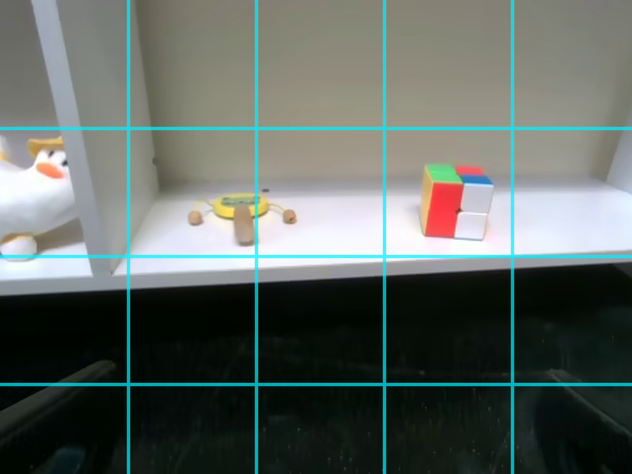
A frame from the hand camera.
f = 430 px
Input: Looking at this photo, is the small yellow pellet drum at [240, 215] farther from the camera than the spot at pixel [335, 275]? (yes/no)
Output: Yes.
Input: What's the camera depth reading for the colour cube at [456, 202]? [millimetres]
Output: About 352 mm.
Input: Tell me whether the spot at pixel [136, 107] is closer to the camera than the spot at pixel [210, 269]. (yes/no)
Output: No.
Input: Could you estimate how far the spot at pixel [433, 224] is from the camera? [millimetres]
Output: About 364 mm.
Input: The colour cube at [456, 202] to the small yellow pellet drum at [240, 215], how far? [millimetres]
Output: About 183 mm.
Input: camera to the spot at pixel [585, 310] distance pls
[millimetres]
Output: About 428 mm.
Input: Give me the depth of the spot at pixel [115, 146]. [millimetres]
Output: About 331 mm.
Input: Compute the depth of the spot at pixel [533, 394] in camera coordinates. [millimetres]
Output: About 324 mm.
